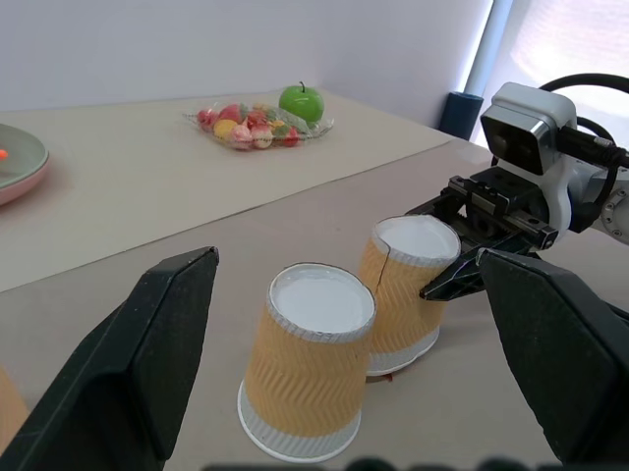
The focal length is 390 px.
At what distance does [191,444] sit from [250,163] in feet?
1.25

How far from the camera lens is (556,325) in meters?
0.07

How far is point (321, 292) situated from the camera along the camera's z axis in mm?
188

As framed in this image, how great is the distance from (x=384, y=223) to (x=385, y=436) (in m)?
0.12

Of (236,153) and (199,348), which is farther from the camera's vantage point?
(236,153)

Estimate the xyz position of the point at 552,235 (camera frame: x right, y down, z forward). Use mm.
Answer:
(147, -1, 237)

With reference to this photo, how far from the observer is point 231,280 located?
1.027ft

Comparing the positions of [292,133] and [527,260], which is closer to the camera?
[527,260]

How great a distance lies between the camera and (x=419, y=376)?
0.26m

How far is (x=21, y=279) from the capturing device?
0.28m

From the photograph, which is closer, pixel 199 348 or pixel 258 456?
pixel 199 348

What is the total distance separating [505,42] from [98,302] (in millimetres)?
1570

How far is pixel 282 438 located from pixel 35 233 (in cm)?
27.3

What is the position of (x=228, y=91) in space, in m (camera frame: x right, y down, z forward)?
(-0.174, -0.297, 0.794)

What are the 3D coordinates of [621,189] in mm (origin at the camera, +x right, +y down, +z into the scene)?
(214, -32, 266)

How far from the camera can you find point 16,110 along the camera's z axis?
555 mm

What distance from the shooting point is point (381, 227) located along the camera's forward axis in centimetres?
24.0

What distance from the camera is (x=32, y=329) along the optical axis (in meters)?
0.24

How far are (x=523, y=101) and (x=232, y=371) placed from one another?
23.7cm

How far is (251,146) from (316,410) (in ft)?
1.42

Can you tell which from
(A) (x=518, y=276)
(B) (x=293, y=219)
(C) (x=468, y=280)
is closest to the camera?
(A) (x=518, y=276)

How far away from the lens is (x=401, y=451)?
0.685ft

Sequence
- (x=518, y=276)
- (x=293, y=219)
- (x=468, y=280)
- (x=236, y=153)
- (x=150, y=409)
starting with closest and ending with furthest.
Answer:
1. (x=150, y=409)
2. (x=518, y=276)
3. (x=468, y=280)
4. (x=293, y=219)
5. (x=236, y=153)
